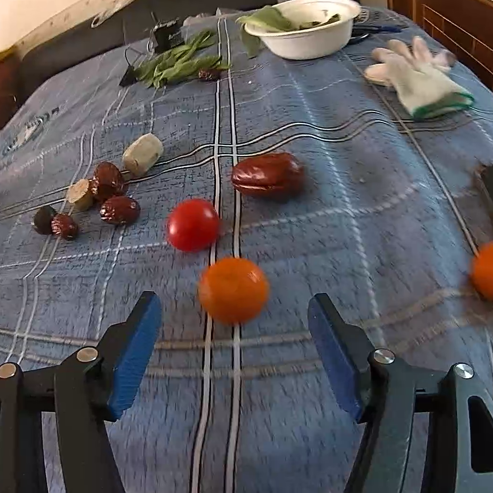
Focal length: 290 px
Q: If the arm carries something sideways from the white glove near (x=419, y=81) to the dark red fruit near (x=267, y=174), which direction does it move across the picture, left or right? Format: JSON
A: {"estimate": "left"}
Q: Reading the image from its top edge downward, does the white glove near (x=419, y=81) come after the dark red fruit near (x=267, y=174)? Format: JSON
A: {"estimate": "no"}
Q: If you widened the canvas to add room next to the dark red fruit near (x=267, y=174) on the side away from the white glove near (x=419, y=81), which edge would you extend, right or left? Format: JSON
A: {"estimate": "left"}
